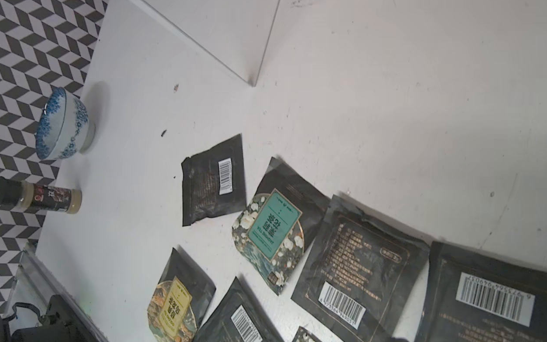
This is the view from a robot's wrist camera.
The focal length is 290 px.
For my depth test, please say which of the point at 415,87 and the barcode sachet @ 494,341 is the farther object.
the point at 415,87
Of the point at 148,49 and the point at 188,157, which lies nearer to the camera?
the point at 188,157
Compute the depth of the point at 125,190 in camera coordinates.
40.9 cm
So how far is the point at 201,17 from the barcode sachet @ 494,341?
42.0 cm
What's the z-distance of the point at 504,203 from the camera?
17.0 cm
